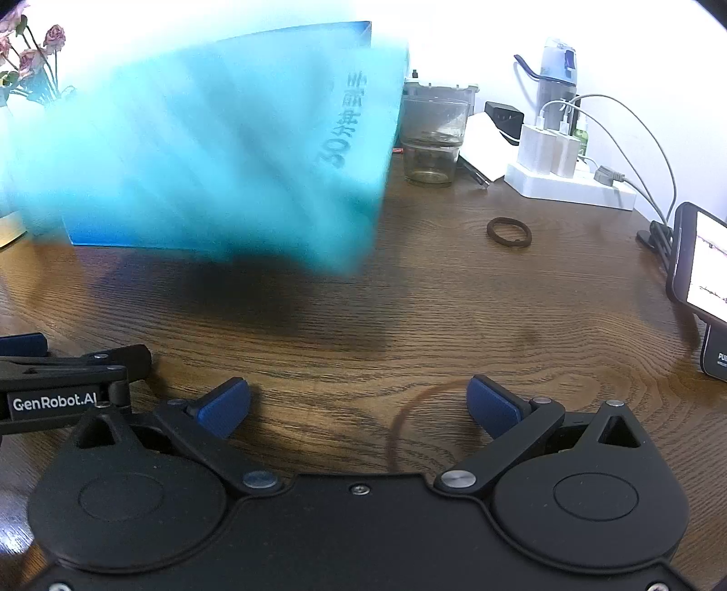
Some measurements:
In this picture, how far from the camera is the spot at pixel (590, 303)? A rough figure will do.
Answer:
21 centimeters
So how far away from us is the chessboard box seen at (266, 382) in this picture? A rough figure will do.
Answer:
This photo doesn't show any chessboard box.
At which pixel can you see the wooden table, and how far away, in centimetres?
Answer:
(455, 296), 22 centimeters
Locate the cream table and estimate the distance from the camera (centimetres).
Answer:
I can't spot any cream table.
